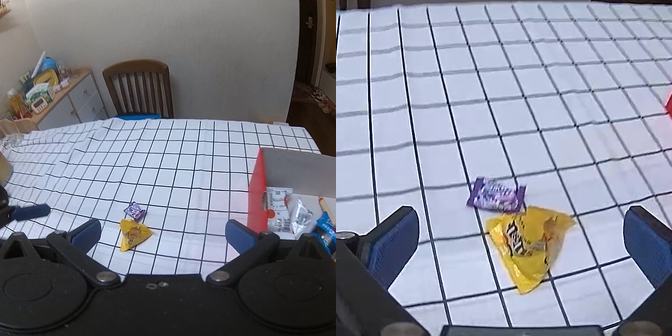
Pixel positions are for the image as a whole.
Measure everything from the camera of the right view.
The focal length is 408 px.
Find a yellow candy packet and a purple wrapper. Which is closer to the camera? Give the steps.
Yellow candy packet: at (529, 245), depth ≈ 25.2 cm
Purple wrapper: at (496, 194), depth ≈ 30.1 cm
Compare the depths: 25.2 < 30.1
Closer: yellow candy packet
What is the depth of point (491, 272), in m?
0.262
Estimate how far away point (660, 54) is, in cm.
49.9
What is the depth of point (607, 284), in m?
0.266
